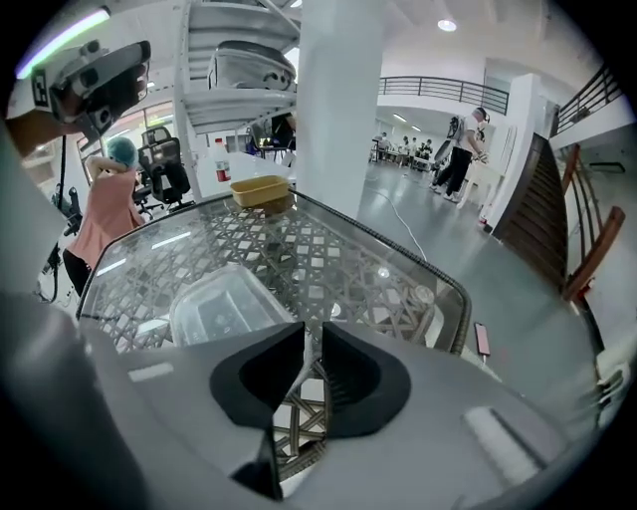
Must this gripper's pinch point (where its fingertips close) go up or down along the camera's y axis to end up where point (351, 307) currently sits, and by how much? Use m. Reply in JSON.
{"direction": "down", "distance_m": 0.034}

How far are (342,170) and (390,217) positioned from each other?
959 millimetres

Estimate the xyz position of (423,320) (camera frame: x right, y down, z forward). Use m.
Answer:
(0.169, 0.111, 0.200)

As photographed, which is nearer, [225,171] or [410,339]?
[410,339]

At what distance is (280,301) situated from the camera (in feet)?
0.739

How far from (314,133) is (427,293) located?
0.691m

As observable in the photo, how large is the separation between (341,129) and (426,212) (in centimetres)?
163.7

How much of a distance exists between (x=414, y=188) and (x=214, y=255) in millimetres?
3041

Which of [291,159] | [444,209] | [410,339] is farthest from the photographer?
[444,209]

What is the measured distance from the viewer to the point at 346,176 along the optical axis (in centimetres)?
66.1

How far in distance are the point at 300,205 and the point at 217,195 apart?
21.54 inches

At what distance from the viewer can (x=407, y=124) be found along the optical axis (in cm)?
436.6

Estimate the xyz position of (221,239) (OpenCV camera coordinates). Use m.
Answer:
(-0.236, -0.029, 0.333)

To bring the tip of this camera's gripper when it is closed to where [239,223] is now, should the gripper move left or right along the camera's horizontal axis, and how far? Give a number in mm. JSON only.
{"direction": "left", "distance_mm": 210}

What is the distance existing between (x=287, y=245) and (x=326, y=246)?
0.088m

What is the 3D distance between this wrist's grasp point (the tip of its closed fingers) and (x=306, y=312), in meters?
0.115

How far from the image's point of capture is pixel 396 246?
1.055 feet

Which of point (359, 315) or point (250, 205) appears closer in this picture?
point (359, 315)

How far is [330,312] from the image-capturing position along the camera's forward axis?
0.708 ft

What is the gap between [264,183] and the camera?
0.529 metres

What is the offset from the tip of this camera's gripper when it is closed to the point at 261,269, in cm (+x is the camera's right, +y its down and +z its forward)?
(-9.9, -1.9, 16.6)

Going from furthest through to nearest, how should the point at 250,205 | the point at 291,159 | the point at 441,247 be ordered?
the point at 291,159 > the point at 441,247 > the point at 250,205

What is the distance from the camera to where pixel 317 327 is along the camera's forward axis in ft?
0.649

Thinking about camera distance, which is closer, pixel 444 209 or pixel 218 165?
pixel 218 165

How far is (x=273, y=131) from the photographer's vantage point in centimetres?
185.4

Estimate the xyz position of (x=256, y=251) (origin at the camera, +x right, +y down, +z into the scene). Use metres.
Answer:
(-0.131, 0.000, 0.308)

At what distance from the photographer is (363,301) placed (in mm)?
230
